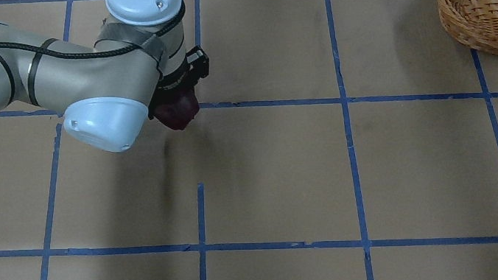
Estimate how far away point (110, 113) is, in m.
0.498
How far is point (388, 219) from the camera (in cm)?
78.8
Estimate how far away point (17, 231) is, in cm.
80.8
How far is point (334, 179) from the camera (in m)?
0.819
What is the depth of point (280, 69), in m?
0.904
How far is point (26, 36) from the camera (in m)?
0.537
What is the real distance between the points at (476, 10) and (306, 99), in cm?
34.8
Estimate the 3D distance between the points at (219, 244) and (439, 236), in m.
0.330
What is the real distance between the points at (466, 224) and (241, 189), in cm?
34.2
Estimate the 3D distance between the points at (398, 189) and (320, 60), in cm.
25.4
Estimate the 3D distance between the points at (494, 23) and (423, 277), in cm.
46.6
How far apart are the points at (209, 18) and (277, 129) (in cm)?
24.7
